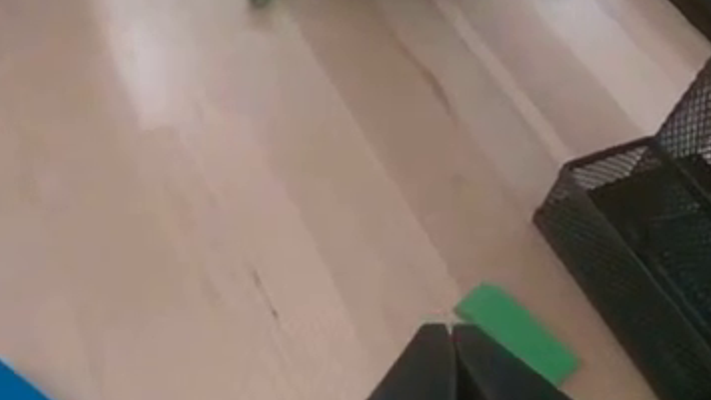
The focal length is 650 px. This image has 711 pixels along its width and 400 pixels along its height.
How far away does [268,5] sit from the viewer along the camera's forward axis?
355 millimetres

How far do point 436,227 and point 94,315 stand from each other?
138 millimetres

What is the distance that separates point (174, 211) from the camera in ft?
0.877

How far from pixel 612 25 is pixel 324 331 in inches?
10.55

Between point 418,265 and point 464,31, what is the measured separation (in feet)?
0.523

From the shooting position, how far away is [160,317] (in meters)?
0.238

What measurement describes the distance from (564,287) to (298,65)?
0.166m

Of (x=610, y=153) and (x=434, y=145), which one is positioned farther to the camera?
(x=434, y=145)

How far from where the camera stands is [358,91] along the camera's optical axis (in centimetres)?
32.5

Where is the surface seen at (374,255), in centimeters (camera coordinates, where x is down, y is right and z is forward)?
(2.3, 0.8, 26.6)

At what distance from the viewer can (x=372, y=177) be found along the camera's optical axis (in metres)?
0.292

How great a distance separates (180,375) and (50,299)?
0.055m

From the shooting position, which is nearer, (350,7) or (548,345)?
(548,345)

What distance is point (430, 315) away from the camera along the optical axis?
0.252 meters

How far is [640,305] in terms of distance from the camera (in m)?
0.238

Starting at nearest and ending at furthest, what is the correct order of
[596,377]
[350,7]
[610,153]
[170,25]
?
[596,377] → [610,153] → [170,25] → [350,7]

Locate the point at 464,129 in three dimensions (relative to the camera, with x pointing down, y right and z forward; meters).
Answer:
(-0.034, 0.053, 0.319)

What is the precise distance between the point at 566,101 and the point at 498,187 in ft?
0.254

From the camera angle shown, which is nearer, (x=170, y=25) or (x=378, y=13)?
(x=170, y=25)

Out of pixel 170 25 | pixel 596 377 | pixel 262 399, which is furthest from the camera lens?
pixel 170 25

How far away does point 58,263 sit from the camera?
0.809 feet

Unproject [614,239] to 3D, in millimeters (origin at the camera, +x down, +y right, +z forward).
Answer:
(15, 99, 243)

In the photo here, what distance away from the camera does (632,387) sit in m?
0.243
